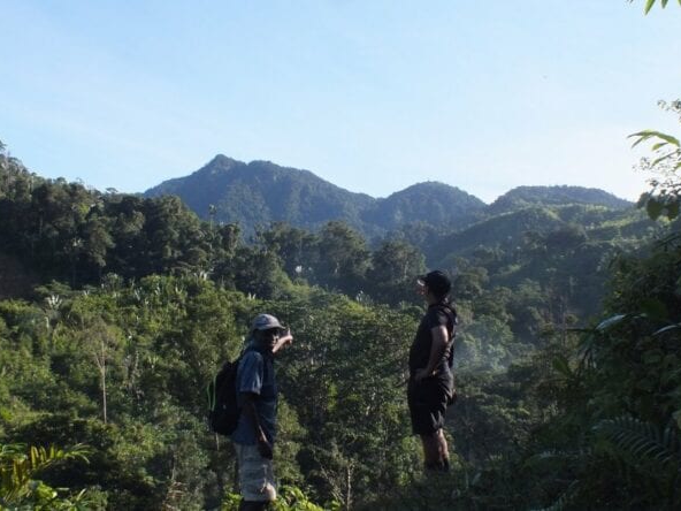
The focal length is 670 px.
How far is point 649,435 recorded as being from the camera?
2263 mm

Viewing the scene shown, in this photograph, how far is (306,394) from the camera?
84.3ft

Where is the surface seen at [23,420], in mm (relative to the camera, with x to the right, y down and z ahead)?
(-11586, 6039, 23864)

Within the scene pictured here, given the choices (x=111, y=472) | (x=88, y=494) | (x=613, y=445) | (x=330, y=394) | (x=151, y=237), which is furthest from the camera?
(x=151, y=237)

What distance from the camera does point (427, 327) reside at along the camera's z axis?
3.87 metres

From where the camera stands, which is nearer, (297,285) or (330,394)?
(330,394)

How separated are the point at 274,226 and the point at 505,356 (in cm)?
3698

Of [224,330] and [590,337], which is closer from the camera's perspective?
[590,337]

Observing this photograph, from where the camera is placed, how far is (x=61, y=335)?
3743 centimetres

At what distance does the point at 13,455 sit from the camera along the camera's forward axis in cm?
268

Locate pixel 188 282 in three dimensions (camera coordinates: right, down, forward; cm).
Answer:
(-1036, 184, 4496)

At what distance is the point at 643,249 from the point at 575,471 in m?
1.48

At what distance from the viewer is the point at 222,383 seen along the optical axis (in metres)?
3.60

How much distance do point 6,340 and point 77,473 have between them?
2039 centimetres

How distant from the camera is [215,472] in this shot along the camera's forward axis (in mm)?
19483

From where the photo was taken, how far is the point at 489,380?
3102cm

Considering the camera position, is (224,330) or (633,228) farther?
(633,228)

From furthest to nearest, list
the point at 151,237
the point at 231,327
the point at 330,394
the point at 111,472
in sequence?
1. the point at 151,237
2. the point at 330,394
3. the point at 231,327
4. the point at 111,472

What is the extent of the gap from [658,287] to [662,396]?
0.71 m

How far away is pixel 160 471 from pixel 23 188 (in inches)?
1493

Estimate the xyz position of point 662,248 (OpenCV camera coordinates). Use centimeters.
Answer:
(159, -4, 340)

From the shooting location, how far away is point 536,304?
52.4 meters

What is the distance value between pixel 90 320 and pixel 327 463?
22.1m
